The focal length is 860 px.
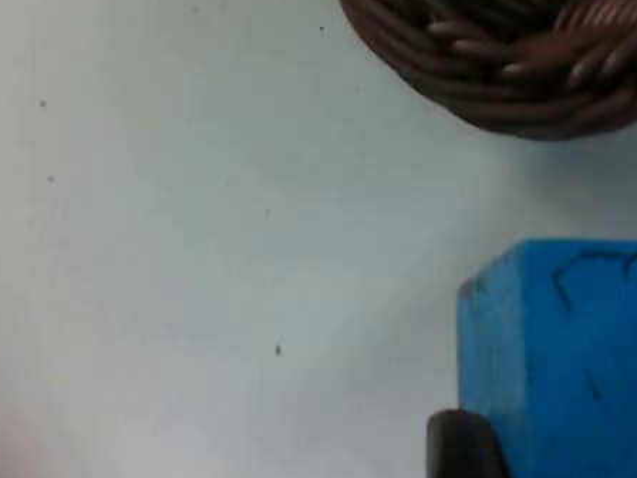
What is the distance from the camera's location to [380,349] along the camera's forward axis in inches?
8.41

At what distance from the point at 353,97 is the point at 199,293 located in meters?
0.064

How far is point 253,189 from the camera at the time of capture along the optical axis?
0.219m

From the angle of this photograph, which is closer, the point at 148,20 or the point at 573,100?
the point at 573,100

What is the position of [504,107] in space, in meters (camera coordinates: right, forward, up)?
(0.033, 0.155, 0.024)

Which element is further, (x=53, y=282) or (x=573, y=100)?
(x=53, y=282)

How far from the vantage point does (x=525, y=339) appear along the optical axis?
0.313 feet

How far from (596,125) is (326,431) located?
99mm

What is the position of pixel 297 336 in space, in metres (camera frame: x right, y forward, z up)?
(-0.005, 0.214, -0.024)

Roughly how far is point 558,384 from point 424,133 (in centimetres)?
13.6

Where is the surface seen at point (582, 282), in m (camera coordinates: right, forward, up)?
(0.029, 0.096, -0.005)

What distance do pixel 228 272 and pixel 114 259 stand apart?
0.028 metres

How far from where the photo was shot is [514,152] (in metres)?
0.222

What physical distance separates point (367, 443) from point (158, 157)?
0.088 meters

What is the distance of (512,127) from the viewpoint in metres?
0.156

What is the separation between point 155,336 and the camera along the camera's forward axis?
0.213m

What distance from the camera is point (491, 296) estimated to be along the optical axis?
0.114m

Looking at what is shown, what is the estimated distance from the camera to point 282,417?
211mm

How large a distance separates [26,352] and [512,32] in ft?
0.462

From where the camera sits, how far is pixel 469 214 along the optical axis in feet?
0.719

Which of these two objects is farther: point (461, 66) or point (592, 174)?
point (592, 174)
